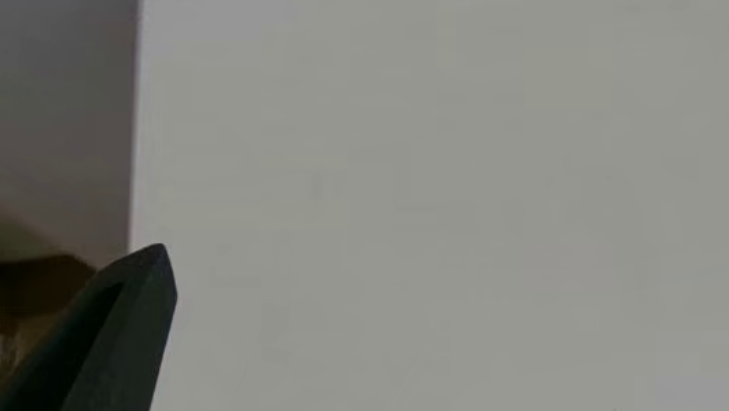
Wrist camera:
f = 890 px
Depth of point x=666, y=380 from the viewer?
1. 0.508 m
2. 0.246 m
1
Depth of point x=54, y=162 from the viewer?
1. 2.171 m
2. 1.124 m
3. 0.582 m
2
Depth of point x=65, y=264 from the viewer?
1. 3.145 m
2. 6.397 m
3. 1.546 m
3
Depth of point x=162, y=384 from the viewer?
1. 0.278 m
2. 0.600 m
2
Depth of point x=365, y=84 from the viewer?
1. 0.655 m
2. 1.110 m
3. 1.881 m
1
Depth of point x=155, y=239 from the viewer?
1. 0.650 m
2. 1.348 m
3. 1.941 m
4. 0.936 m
1
